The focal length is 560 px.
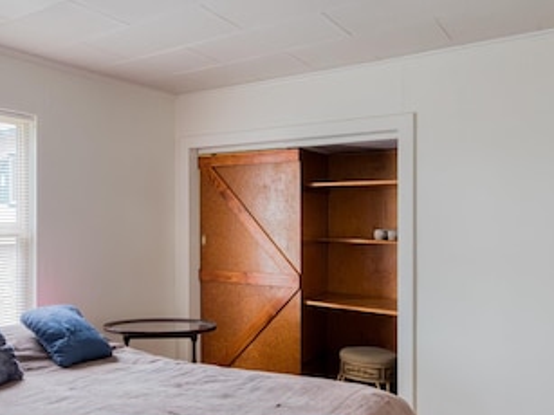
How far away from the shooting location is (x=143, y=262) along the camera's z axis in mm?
4104

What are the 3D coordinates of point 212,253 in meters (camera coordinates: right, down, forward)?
(-0.54, 0.37, 4.41)

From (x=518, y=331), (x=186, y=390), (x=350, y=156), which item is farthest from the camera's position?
(x=350, y=156)

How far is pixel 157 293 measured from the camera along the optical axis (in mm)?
4253

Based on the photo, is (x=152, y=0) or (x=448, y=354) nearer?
(x=152, y=0)

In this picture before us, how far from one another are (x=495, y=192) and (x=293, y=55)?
4.66 ft

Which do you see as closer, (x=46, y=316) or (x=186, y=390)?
(x=186, y=390)

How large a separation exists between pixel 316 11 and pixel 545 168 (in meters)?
1.53

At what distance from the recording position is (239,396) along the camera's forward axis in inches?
89.7

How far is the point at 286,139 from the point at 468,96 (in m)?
1.19

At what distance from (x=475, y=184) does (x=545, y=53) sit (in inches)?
30.2

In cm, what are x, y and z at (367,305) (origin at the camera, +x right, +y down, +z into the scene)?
(62, 71, 410)

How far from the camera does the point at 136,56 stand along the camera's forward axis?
134 inches

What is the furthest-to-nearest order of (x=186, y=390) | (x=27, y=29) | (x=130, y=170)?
(x=130, y=170) > (x=27, y=29) > (x=186, y=390)

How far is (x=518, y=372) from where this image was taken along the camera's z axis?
3318mm

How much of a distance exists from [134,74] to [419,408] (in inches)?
113

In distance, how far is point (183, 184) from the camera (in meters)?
4.44

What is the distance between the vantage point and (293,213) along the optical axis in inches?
161

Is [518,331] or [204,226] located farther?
[204,226]

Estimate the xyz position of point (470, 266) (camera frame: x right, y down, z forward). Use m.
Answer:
(1.10, 0.35, 3.47)

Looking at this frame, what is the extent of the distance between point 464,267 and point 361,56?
1417 mm

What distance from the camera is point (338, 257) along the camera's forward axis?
4848mm

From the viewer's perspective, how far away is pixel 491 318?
3.40 m
